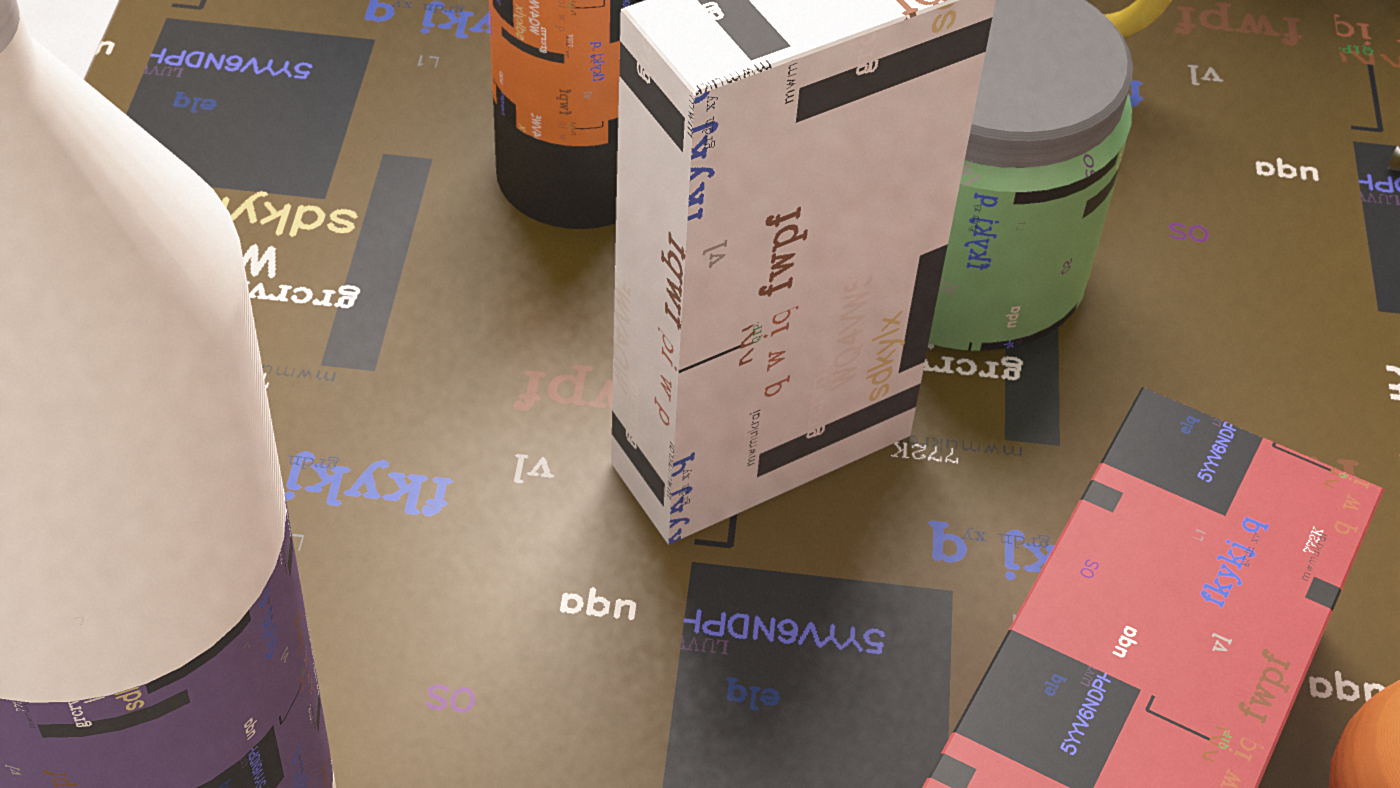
1. How far from the camera would you say the box @ (779, 237) is? Reply in plain English.
Looking through the camera, the box @ (779, 237) is about 22.1 inches away.
2. Need to know if the surface at (275, 625) is further from the camera than the surface at (1394, 29). Write 1 for yes and 0 for no.
0
3. Give me the depth of the surface at (552, 199). Reply in plain English.
The range from the camera to the surface at (552, 199) is 28.4 inches.
4. Does the camera see the surface at (653, 524) from a shorter distance than the surface at (1258, 217)? Write 1 for yes and 0 for no.
1
5. Could you tell me how far apart the box @ (779, 237) and the surface at (552, 199) really are? Reply in plain English.
The distance from the box @ (779, 237) to the surface at (552, 199) is 7.0 inches.
6. Depth estimate for the surface at (750, 290), please. Reply in plain English.
By my estimate, the surface at (750, 290) is 22.5 inches from the camera.
